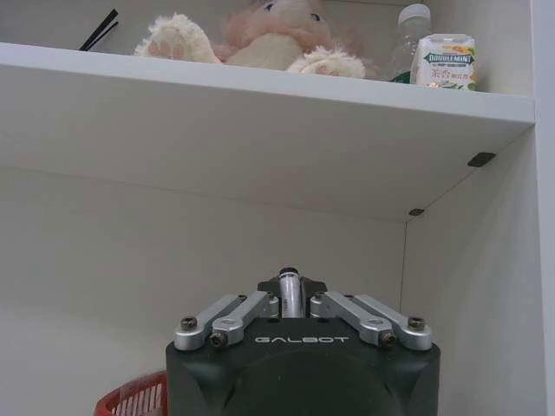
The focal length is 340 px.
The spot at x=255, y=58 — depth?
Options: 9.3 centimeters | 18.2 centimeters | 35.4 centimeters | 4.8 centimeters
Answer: 35.4 centimeters
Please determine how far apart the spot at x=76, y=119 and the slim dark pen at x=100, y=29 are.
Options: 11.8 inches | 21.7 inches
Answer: 11.8 inches
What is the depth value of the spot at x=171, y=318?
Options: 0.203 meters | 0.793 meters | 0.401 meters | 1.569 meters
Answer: 0.401 meters
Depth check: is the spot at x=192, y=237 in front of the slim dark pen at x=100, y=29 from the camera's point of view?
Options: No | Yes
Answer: Yes
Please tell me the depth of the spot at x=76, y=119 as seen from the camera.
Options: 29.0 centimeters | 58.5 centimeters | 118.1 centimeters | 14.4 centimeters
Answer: 29.0 centimeters
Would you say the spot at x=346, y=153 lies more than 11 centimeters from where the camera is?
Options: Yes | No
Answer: Yes
